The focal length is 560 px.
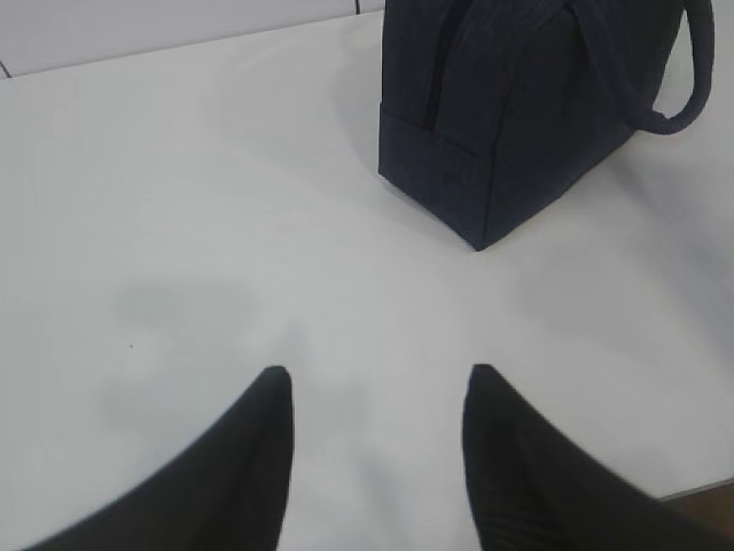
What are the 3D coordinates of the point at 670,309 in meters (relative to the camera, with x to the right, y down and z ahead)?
(0.201, 0.035, 0.378)

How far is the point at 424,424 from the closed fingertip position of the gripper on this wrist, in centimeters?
22.7

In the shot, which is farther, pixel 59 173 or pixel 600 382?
pixel 59 173

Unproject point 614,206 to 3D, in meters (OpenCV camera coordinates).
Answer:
(0.191, -0.039, 0.440)

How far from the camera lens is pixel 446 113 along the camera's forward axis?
36.2 cm

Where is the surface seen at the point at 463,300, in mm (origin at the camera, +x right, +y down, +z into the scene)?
(67, 30, 390)

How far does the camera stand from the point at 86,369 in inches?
14.52

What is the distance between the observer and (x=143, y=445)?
0.334 metres

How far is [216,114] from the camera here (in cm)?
53.9

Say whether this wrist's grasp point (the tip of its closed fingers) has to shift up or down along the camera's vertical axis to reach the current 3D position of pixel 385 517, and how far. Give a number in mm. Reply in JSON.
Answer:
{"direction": "down", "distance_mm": 107}

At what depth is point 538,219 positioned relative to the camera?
1.426ft

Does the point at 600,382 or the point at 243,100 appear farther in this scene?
the point at 243,100

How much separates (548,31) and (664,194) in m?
0.211

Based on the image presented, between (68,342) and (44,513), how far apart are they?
11.1 centimetres

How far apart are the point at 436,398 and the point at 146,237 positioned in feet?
0.840

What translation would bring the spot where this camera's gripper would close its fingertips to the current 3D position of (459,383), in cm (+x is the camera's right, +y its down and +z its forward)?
(5.5, 4.7, 23.0)

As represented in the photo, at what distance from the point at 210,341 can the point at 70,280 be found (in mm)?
125

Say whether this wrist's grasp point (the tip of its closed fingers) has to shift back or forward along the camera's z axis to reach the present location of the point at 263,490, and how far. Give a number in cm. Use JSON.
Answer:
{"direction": "back", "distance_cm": 2.9}

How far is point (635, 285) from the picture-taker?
1.286ft

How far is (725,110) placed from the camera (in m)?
0.508

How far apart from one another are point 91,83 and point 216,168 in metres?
0.202

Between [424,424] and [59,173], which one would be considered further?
[59,173]

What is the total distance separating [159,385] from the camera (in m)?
0.359

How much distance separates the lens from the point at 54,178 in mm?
489

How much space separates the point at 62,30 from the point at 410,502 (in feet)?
1.813
